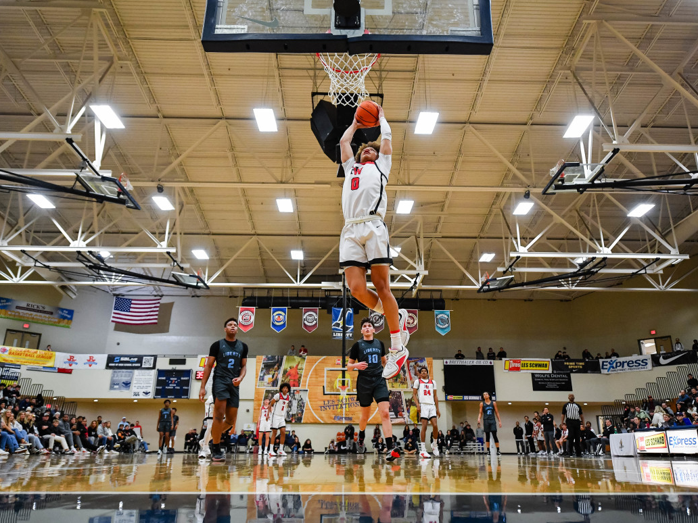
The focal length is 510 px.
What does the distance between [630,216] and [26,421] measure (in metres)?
19.0

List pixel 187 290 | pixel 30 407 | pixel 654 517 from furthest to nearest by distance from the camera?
1. pixel 187 290
2. pixel 30 407
3. pixel 654 517

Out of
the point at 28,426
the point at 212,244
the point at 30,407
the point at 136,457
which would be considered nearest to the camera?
the point at 136,457

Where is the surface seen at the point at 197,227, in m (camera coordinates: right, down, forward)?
(-6.19, -1.40, 20.83)

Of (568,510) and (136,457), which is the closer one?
(568,510)

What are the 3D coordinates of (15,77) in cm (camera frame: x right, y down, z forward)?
(-831, -460, 1279)

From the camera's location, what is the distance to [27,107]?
46.1 feet

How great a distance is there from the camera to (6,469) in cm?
506

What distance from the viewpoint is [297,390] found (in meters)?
23.7

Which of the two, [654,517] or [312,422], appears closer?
[654,517]

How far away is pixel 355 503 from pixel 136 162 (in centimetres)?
1631

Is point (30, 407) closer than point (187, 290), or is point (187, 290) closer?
point (30, 407)

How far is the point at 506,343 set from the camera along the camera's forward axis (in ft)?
93.4

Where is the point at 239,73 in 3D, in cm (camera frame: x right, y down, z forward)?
(-274, -470, 1271)

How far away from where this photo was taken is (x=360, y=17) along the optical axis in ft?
15.6

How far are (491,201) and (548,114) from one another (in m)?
4.93

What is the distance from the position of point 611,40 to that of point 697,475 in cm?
1081

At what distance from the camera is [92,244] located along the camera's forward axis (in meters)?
17.7

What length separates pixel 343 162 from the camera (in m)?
4.63

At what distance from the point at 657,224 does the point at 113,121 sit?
19.5m

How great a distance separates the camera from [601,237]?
1503 centimetres

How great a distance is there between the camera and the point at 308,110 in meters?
13.9

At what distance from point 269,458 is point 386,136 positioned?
23.7 feet
